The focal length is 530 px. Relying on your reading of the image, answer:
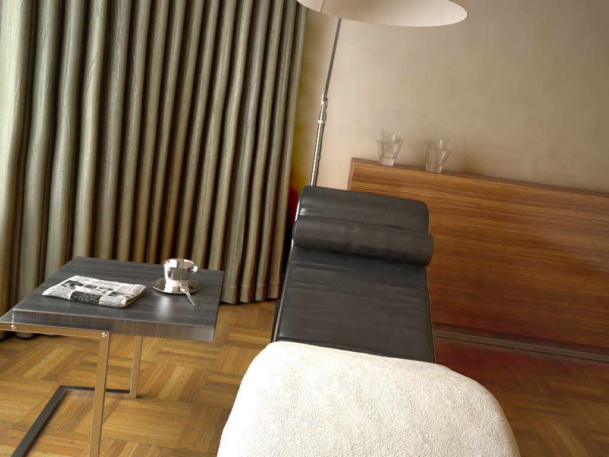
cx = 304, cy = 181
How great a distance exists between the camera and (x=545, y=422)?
2.16 meters

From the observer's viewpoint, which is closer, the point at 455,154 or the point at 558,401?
the point at 558,401

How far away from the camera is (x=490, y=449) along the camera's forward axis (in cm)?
109

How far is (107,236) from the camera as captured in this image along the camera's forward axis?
2.38 metres

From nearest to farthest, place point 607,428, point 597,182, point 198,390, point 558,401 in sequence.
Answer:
1. point 198,390
2. point 607,428
3. point 558,401
4. point 597,182

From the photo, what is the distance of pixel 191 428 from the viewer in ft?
5.91

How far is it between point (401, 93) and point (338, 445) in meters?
2.45

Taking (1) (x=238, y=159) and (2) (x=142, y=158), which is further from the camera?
(1) (x=238, y=159)

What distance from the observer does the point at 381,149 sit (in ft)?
9.59

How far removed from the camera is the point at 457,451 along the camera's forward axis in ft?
3.53

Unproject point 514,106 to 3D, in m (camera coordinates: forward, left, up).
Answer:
(3.18, -1.27, 0.45)

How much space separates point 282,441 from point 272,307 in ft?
6.49

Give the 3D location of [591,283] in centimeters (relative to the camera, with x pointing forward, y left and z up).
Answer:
(283, -155, -55)

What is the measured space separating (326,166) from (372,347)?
1590mm

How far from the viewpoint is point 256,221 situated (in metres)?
2.95

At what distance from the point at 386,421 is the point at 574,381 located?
1920 millimetres

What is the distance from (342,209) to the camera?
226cm

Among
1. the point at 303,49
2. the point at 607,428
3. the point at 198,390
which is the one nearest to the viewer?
the point at 198,390

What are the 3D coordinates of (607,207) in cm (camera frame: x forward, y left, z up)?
(278, -160, -14)

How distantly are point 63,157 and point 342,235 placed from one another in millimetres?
1208

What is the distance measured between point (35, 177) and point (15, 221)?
22 centimetres

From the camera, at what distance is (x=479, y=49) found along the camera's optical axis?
3.15 metres
